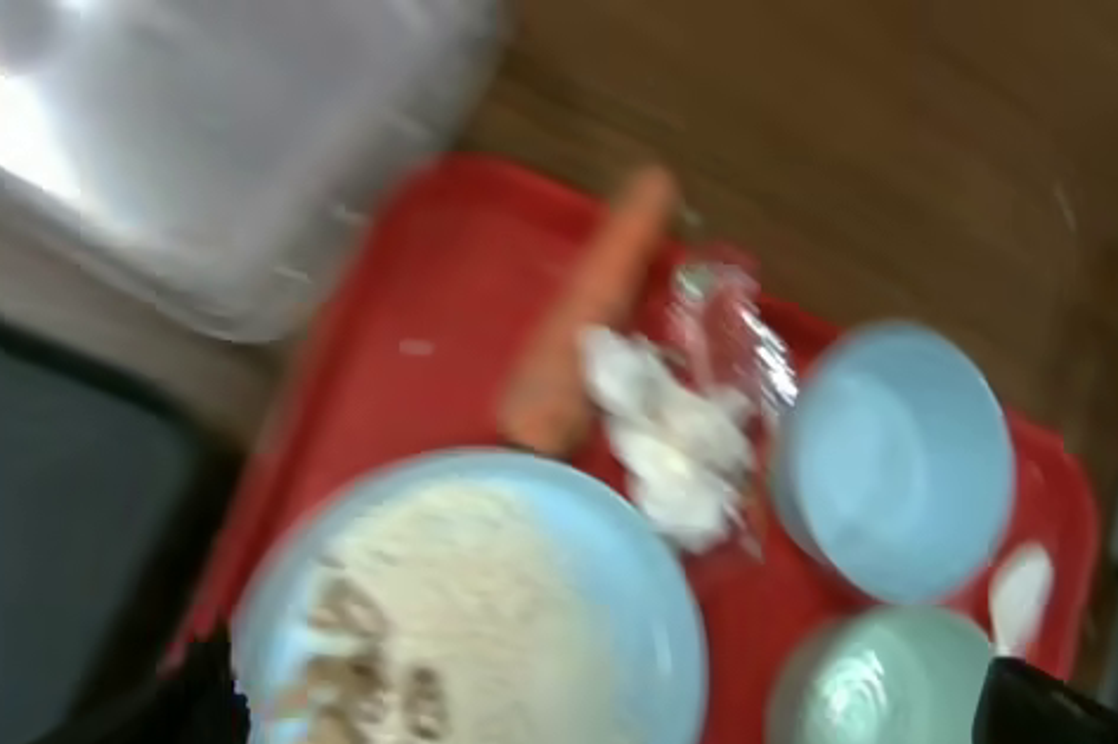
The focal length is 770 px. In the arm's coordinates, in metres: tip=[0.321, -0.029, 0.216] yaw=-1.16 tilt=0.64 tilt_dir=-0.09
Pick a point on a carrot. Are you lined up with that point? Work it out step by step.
Carrot: pixel (592, 303)
Going straight down, the gripper lands at: (420, 559)
Offset right in the picture: about 0.062 m
Offset up in the picture: about 0.102 m
Picture right, in the arm's axes = (cos(yaw), sin(yaw)) = (cos(-1.16), sin(-1.16)) = (0.399, -0.917)
Picture up, in the arm's axes = (-sin(yaw), cos(yaw)) = (0.917, 0.399)
Move = offset right * picture right + offset up * picture up = 0.062 * (0.399, -0.917) + 0.102 * (0.917, 0.399) = (0.118, -0.016) m
Goal = tip + move = (0.321, -0.029) + (0.118, -0.016) = (0.439, -0.045) m
Length of the move = sqrt(0.118^2 + (-0.016)^2) = 0.119 m
Lined up (within 0.02 m)? 0.119 >= 0.02, so no
